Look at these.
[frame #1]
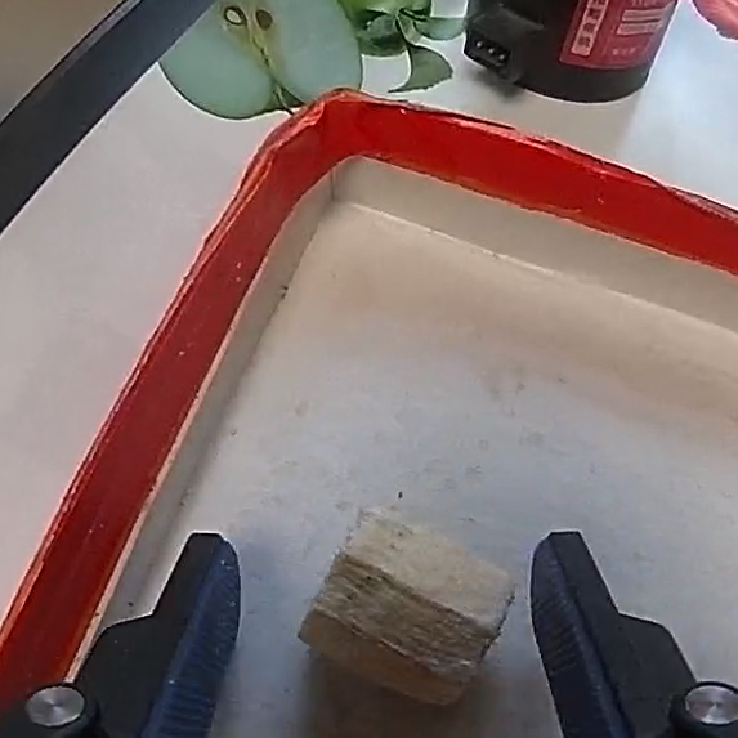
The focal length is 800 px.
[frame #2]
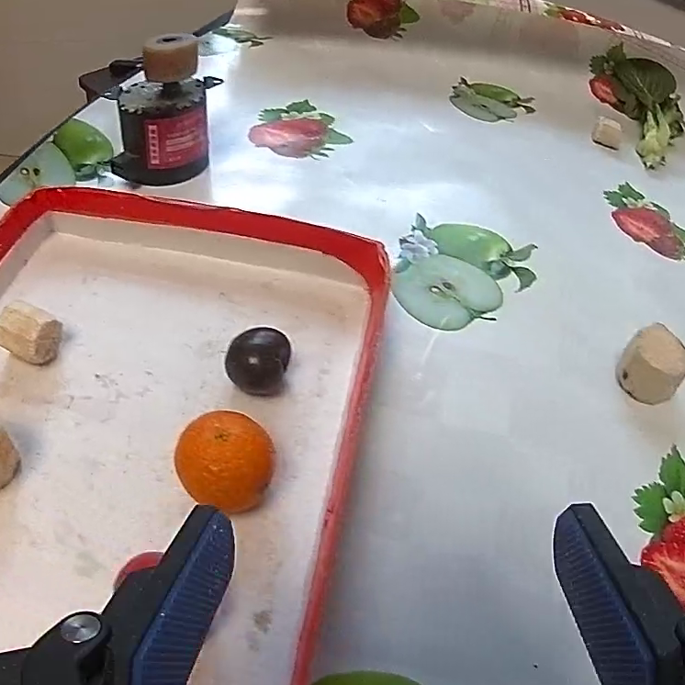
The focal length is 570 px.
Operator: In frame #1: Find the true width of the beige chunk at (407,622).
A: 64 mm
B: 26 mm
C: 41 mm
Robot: B: 26 mm
